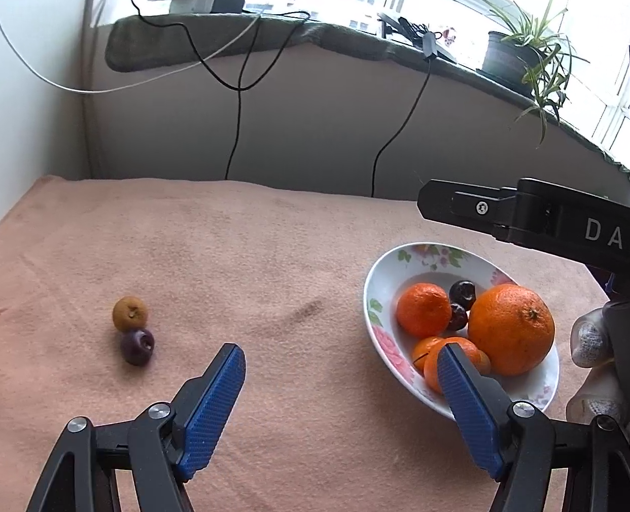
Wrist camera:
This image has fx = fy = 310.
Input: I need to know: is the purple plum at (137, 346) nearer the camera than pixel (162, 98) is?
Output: Yes.
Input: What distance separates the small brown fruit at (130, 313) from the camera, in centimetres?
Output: 17.8 cm.
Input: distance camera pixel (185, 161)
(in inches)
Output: 17.6 in.
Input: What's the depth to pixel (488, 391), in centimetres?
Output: 7.6 cm.
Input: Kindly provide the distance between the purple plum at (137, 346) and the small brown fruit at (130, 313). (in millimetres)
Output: 25 mm.
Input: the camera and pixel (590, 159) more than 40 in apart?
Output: No.
